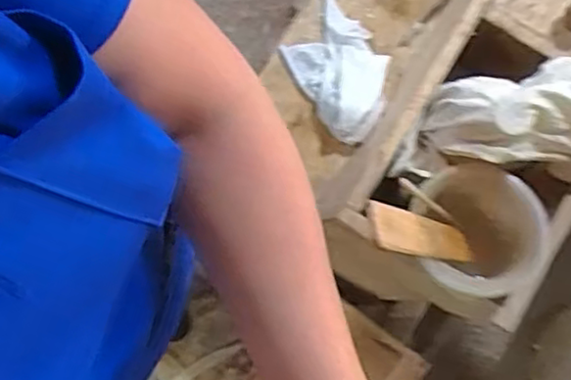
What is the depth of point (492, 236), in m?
0.584
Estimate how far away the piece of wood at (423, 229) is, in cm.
58.5
